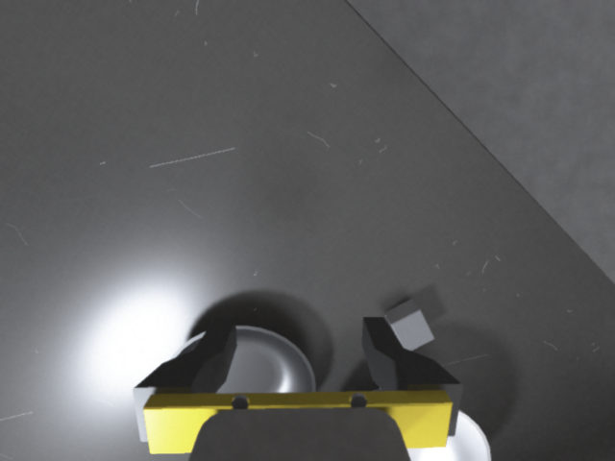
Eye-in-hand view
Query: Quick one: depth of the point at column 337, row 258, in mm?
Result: The distance between the lens and the point at column 337, row 258 is 271 millimeters.
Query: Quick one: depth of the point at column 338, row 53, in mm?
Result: The distance between the lens and the point at column 338, row 53 is 227 millimeters.
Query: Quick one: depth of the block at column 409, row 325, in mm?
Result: The distance between the lens and the block at column 409, row 325 is 272 millimeters.
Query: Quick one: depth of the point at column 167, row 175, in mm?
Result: The distance between the lens and the point at column 167, row 175 is 241 millimeters.
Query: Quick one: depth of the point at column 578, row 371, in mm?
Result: The distance between the lens and the point at column 578, row 371 is 327 millimeters.
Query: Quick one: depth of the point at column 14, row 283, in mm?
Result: The distance between the lens and the point at column 14, row 283 is 255 millimeters.
